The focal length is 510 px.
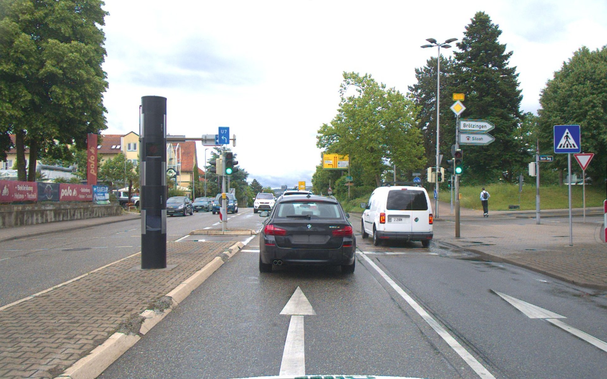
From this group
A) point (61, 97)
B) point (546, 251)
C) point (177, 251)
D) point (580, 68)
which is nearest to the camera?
point (177, 251)

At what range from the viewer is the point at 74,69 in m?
33.4

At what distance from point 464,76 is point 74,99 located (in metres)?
40.3

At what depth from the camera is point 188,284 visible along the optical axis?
25.6 feet

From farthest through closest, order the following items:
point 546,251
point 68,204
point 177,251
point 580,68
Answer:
point 580,68 → point 68,204 → point 546,251 → point 177,251

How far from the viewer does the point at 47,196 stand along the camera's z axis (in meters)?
26.7

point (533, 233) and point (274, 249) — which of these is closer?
point (274, 249)

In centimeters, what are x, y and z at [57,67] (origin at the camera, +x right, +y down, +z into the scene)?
(-1598, -724, 3247)

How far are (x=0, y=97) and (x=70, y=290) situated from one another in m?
29.0

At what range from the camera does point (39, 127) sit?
1302 inches

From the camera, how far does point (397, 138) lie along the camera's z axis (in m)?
52.4

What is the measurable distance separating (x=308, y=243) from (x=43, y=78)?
30.0 meters

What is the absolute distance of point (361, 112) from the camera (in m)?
51.1

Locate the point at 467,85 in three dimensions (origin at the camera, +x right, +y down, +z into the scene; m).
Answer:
(17.88, -10.83, 57.38)

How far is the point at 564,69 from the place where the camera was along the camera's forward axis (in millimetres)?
52368

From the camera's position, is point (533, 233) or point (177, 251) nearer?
point (177, 251)

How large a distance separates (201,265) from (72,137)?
35.4 m

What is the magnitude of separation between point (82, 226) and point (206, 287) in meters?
19.5

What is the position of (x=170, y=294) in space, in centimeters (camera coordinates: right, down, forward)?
(-190, 142, 703)

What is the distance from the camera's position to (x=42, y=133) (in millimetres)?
33441

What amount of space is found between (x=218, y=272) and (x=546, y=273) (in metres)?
6.43

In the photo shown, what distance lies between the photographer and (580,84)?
49.6 meters

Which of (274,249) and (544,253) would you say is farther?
(544,253)
